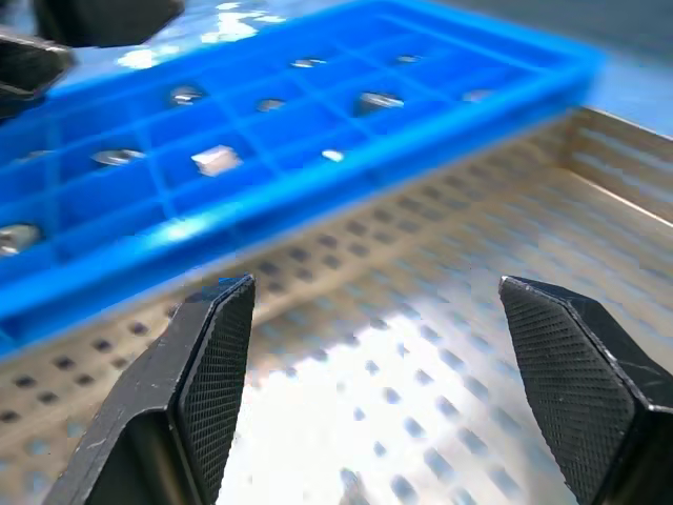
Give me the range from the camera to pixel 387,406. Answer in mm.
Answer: 161 mm
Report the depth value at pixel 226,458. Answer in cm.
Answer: 7.7 cm
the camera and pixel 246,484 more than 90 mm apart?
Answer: yep
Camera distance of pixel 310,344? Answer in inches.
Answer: 7.3 in
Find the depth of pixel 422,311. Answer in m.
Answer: 0.190 m
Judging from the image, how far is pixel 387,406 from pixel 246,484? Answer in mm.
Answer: 58 mm
